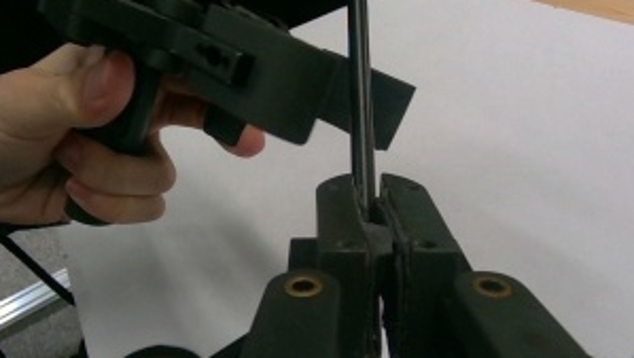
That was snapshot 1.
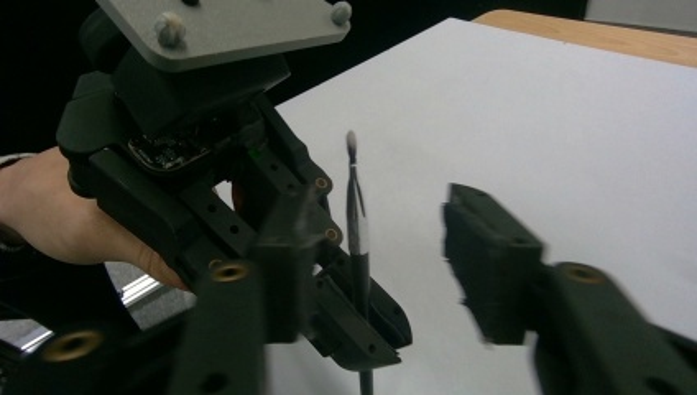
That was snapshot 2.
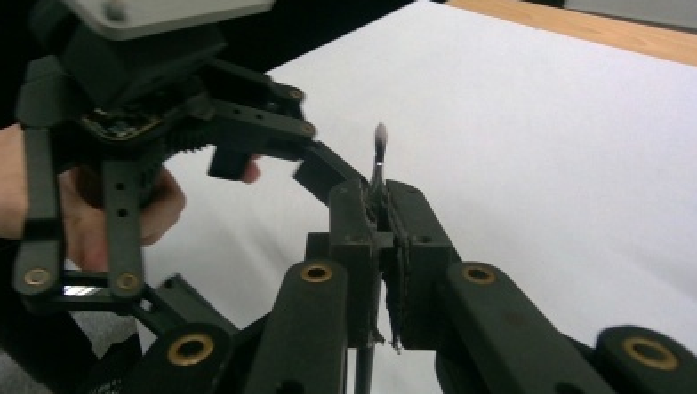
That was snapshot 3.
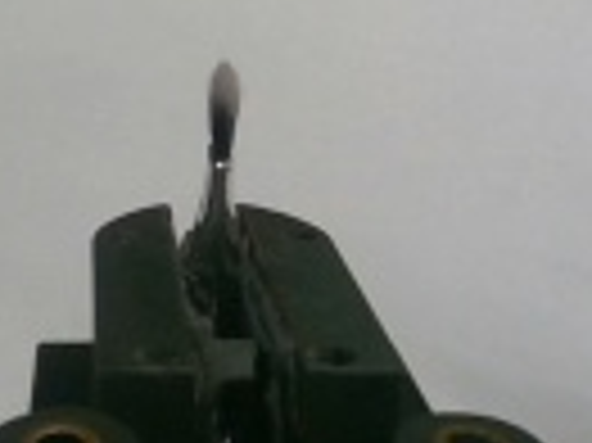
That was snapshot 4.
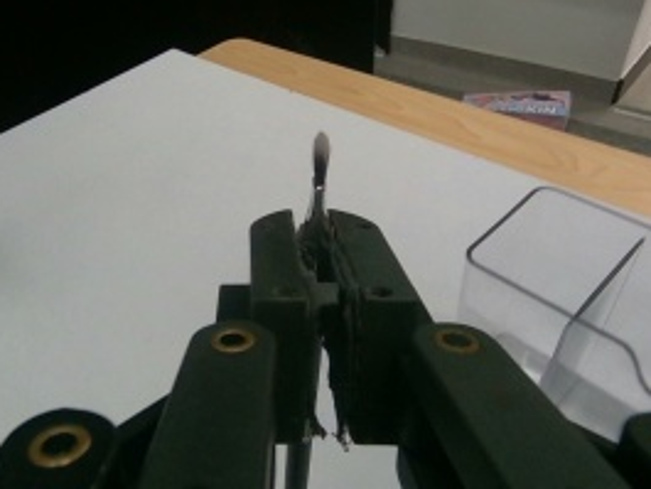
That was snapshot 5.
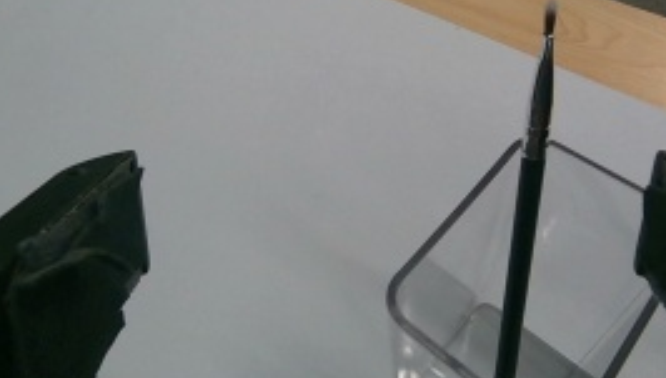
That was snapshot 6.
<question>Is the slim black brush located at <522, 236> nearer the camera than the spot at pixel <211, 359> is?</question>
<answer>yes</answer>
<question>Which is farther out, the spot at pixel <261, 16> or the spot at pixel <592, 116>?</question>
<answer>spot at pixel <261, 16></answer>
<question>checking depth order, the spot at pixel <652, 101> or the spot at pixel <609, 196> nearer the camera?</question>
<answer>spot at pixel <609, 196></answer>
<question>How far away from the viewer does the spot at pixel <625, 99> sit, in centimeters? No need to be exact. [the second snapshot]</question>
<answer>33</answer>
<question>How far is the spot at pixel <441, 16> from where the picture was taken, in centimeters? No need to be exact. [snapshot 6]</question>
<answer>35</answer>
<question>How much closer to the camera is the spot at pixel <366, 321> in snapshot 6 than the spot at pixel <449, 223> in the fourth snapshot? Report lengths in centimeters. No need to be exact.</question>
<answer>13</answer>
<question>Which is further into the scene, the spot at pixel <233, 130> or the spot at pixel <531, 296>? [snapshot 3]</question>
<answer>spot at pixel <531, 296></answer>
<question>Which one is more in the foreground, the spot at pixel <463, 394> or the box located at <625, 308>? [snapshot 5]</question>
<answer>spot at pixel <463, 394></answer>
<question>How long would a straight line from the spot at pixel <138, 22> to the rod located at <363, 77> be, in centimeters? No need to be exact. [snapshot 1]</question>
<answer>8</answer>
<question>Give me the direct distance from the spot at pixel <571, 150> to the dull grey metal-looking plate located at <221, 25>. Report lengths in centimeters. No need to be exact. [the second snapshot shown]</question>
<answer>31</answer>
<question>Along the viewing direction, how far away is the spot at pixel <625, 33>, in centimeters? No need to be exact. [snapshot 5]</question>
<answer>148</answer>
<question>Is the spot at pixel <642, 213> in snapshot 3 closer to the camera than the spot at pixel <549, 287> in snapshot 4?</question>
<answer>yes</answer>
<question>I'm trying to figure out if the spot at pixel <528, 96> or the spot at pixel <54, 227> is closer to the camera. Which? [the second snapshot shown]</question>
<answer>spot at pixel <54, 227></answer>
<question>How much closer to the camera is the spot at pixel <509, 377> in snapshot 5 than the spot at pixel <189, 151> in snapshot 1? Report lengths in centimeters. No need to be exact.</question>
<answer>32</answer>
